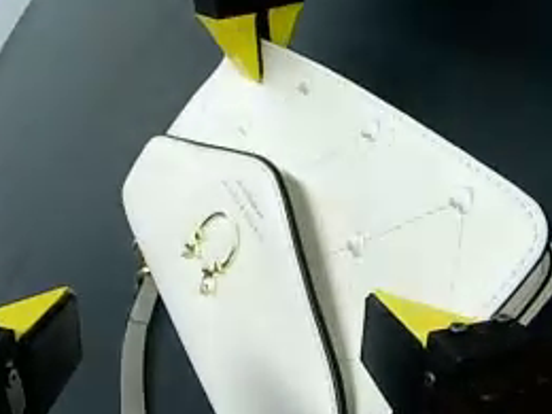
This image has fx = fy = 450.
Q: The spot at column 145, row 26 is further than the spot at column 134, row 359 by how much (inches)?
A: 7.3
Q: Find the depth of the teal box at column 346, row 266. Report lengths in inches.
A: Not in frame
